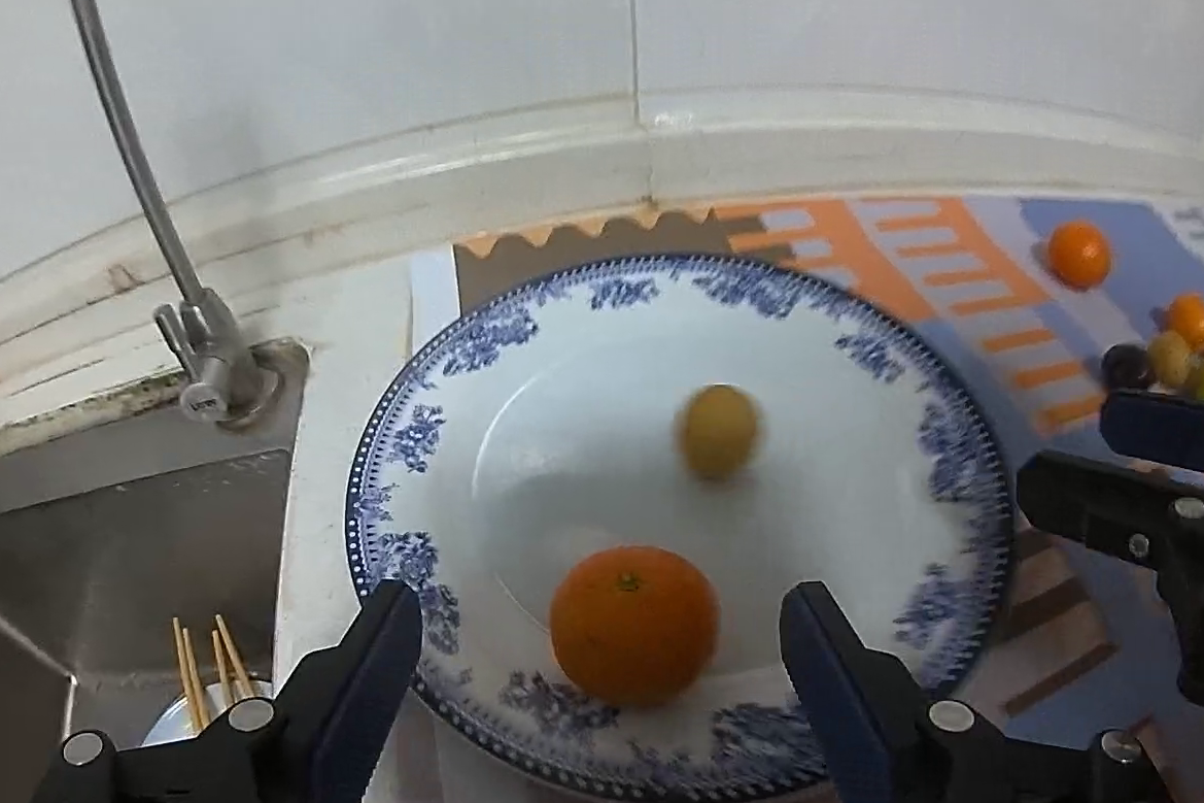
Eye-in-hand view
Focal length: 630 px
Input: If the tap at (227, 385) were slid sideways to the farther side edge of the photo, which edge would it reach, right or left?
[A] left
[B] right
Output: [B]
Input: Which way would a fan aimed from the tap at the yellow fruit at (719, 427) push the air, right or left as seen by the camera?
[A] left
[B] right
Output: [B]
